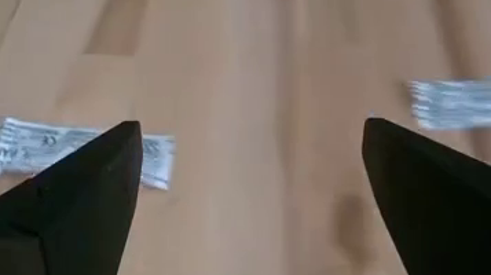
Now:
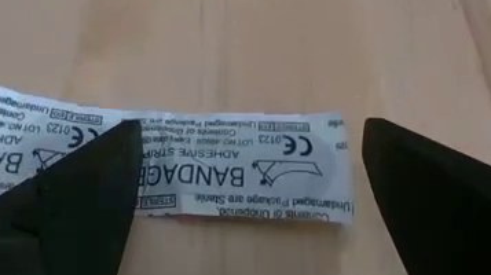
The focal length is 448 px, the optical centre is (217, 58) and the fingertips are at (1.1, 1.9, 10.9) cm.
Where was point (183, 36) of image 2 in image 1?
[113, 90]
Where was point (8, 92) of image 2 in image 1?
[13, 120]
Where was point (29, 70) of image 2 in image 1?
[27, 108]
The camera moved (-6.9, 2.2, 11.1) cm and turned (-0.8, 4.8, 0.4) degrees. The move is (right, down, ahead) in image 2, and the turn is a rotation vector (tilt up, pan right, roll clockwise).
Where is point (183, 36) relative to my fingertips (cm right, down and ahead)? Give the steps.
Match in image 1: (113, 90)
Lens distortion: small
Corrected for the turn = (113, 90) rotated by (0.8, -4.8, -0.4) degrees = (73, 85)
Shift in x = 73 - 183 = -110 px
Pixels from centre = 73 - 217 = -144 px
Depth = (focal length * move right - pixels from centre * move ahead) / shift = (448 * (-6.9) - (-144) * 11.1) / (-110) = (-3091.2 - (-1598.4)) / (-110) = -1492.8 / (-110) = 13.6 cm
Right of the camera = (x - centre x) * depth / focal length = (183 - 217) * 13.6 / 448 = -1.0 cm
Down from the camera = (y - centre y) * depth / focal length = (36 - 58) * 13.6 / 448 = -0.7 cm
From the fingertips = (right, down, depth) - fingertips = (-1.0, -0.7, 13.6) - (1.1, 1.9, 10.9) = (-2.1, -2.6, 2.7) cm
Between the fingers? no
